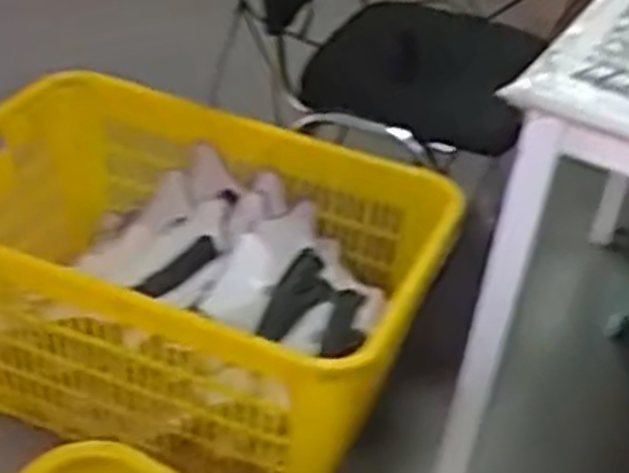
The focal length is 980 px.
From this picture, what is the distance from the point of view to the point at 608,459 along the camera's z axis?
1670 mm

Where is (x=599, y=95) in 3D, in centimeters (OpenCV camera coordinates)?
(27.6, -13.7, 94.4)

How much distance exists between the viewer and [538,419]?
6.066 ft

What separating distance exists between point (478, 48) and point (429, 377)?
563 mm

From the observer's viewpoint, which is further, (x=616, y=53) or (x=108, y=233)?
(x=108, y=233)

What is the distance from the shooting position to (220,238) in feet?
5.25

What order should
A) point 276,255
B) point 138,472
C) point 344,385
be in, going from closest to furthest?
point 138,472 → point 344,385 → point 276,255

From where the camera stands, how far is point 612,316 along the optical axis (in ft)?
6.08

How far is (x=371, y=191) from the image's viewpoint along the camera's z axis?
1.56 meters

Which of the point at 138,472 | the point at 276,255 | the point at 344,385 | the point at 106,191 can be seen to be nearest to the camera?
the point at 138,472

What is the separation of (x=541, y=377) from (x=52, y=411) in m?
0.94

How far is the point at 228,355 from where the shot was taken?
4.167 ft

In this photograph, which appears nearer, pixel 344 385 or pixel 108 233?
pixel 344 385

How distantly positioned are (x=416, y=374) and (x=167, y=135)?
596 mm

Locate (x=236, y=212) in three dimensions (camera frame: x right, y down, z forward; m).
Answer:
(-0.127, -0.039, 1.603)

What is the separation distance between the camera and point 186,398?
4.474 ft

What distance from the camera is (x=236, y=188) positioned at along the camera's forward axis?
1.65 m

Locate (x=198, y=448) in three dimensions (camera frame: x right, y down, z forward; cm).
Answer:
(-16.6, 30.3, 139.9)

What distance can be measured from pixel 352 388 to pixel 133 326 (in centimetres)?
32.6

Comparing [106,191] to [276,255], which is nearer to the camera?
[276,255]

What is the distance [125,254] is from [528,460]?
0.82 m

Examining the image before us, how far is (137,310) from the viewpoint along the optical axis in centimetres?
129.8

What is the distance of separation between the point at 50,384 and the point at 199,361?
0.30 m
